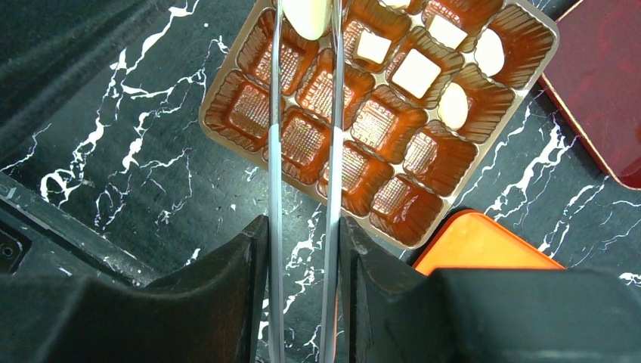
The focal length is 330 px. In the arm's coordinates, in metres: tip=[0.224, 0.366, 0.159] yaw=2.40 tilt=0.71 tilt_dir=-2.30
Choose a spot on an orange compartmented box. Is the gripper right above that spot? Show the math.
Orange compartmented box: pixel (401, 164)
Going straight down, the gripper lands at: (309, 193)
Offset right in the image ≈ 0.064 m
Offset up in the image ≈ 0.019 m
Image right, in the arm's axes = (cos(yaw), sin(yaw)) = (cos(2.40), sin(2.40)) = (-0.737, 0.675)
Image up, in the arm's axes = (-sin(yaw), cos(yaw)) = (-0.675, -0.737)
Move = offset right · image right + offset up · image up = 0.064 · (-0.737, 0.675) + 0.019 · (-0.675, -0.737) = (-0.060, 0.029) m
Goal = tip + move = (0.224, 0.366) + (-0.060, 0.029) = (0.164, 0.395) m
Distance to move = √((-0.060)² + 0.029²) = 0.067 m
Lined up (within 0.02 m)? 0.067 ≥ 0.02, so no
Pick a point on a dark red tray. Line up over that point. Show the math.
Dark red tray: pixel (590, 79)
Going straight down, the gripper lands at: (309, 193)
Offset right in the image ≈ 0.237 m
Offset up in the image ≈ 0.085 m
Image right, in the arm's axes = (cos(yaw), sin(yaw)) = (cos(2.40), sin(2.40)) = (-0.737, 0.675)
Image up, in the arm's axes = (-sin(yaw), cos(yaw)) = (-0.675, -0.737)
Move = offset right · image right + offset up · image up = 0.237 · (-0.737, 0.675) + 0.085 · (-0.675, -0.737) = (-0.232, 0.097) m
Goal = tip + move = (0.224, 0.366) + (-0.232, 0.097) = (-0.008, 0.463) m
Distance to move = √((-0.232)² + 0.097²) = 0.251 m
Lined up to begin with (within 0.02 m)? 0.251 ≥ 0.02, so no
